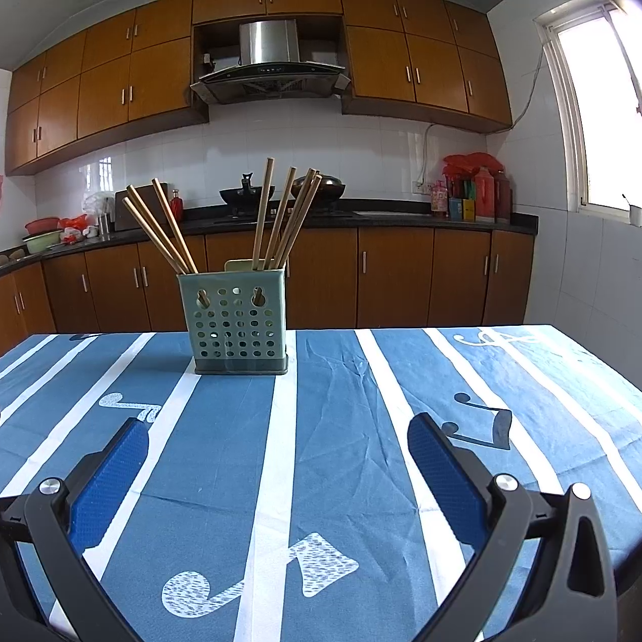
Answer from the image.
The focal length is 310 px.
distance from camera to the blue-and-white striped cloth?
0.21 meters
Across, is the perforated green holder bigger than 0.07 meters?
yes
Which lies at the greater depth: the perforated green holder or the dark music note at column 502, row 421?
the perforated green holder
